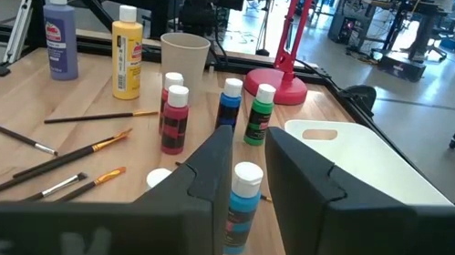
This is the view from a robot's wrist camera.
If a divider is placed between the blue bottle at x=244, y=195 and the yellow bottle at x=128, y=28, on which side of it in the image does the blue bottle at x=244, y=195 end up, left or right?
Right

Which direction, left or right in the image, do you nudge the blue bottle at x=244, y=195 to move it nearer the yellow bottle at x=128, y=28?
Left

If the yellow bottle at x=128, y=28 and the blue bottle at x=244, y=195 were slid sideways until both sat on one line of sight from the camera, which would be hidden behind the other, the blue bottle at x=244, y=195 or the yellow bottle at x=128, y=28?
The yellow bottle

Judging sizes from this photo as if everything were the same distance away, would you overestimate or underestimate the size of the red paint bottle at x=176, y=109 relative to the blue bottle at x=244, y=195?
Underestimate

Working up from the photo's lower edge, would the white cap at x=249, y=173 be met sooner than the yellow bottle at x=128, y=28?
Yes

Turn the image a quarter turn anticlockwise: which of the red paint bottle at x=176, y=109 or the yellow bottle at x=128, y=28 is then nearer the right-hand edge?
The red paint bottle

